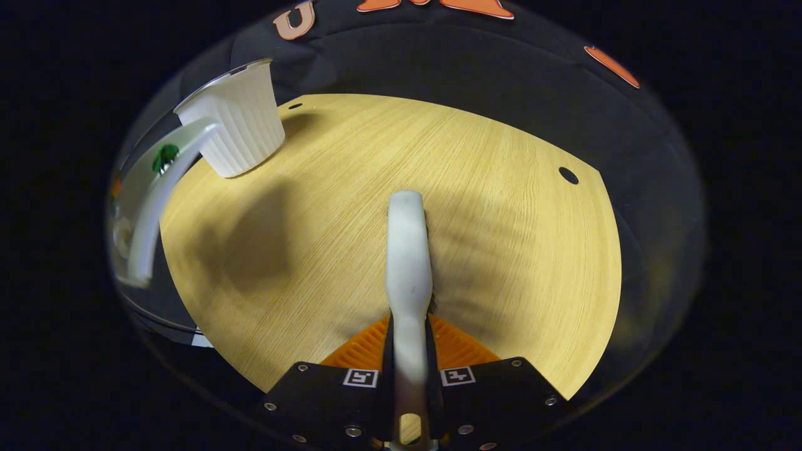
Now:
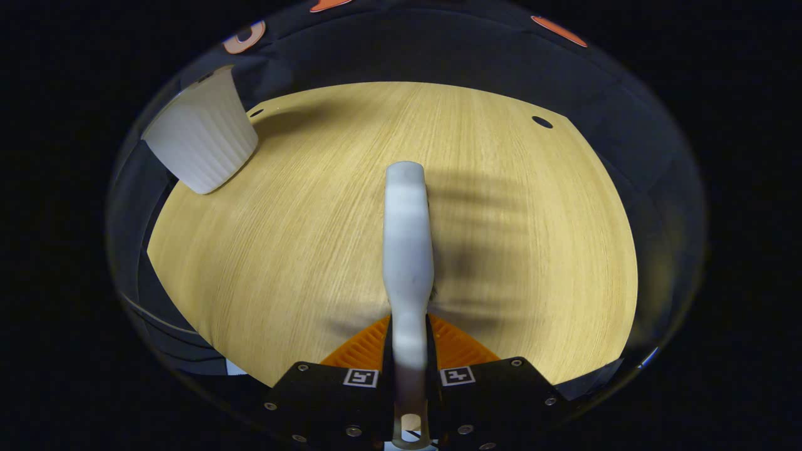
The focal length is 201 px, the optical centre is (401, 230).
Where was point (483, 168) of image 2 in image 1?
[479, 213]
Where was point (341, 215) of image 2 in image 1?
[333, 231]
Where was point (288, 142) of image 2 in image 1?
[312, 147]
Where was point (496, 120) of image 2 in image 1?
[515, 162]
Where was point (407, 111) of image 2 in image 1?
[429, 139]
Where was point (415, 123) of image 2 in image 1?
[432, 154]
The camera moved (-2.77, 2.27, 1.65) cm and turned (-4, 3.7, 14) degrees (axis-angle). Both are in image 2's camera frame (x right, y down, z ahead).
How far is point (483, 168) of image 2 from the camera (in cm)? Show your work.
Match in image 1: (479, 213)
Lens distortion: too large to triangulate
Depth by eye ≈ 20.9 cm
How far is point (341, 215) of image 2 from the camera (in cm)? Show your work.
Match in image 1: (333, 231)
Lens distortion: small
Without the rotation = (333, 231) rotated by (4, -3.7, -14) degrees = (319, 235)
Parallax in x = 319 - 341 = -22 px
Pixels from centre = 319 - 401 = -82 px
Depth = (focal length × move right - pixels from centre × move ahead) / parallax = (201 × (-2.77) - (-82) × 1.65) / (-22) = (-556.77 - (-135.3)) / (-22) = -421.47 / (-22) = 19.2 cm
